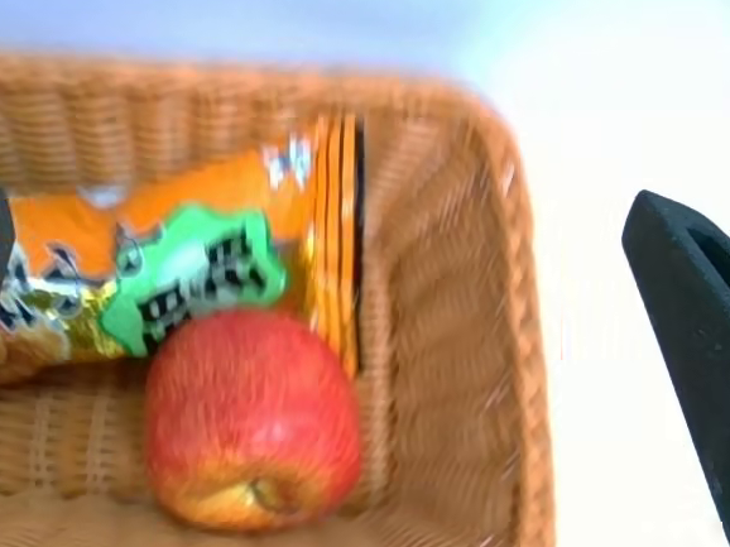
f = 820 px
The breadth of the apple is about 7.7 cm.
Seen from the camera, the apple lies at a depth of 27.5 cm.
